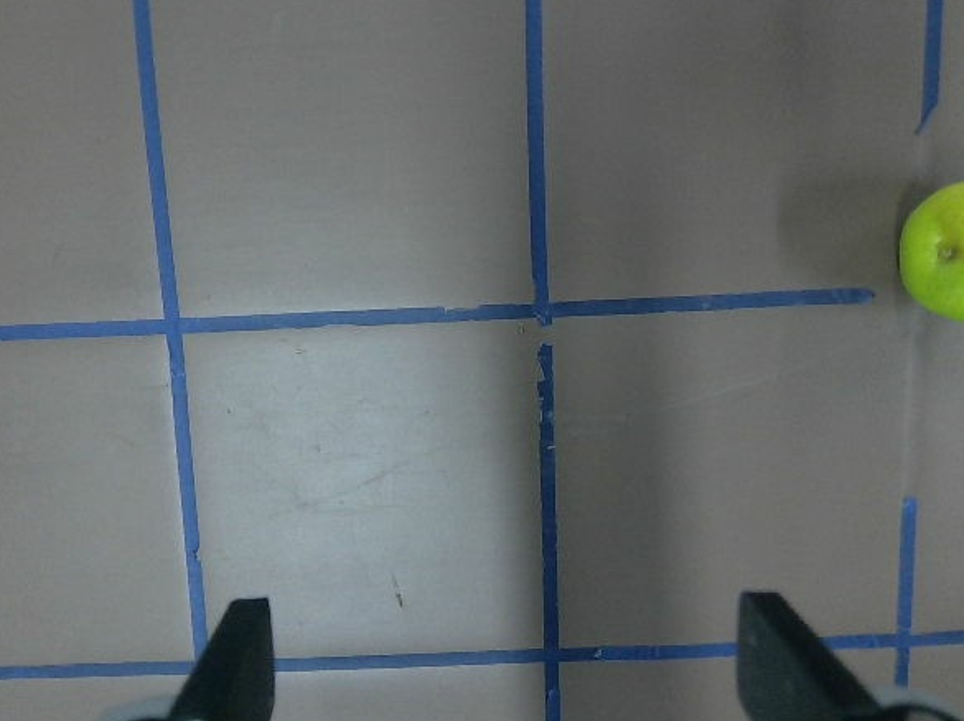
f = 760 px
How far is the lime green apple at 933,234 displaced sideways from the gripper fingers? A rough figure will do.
Right: 273 mm.

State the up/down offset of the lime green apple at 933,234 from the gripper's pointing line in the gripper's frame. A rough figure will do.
Up: 85 mm.

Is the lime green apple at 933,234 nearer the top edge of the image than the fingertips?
Yes.

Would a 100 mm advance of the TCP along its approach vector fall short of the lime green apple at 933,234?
Yes.

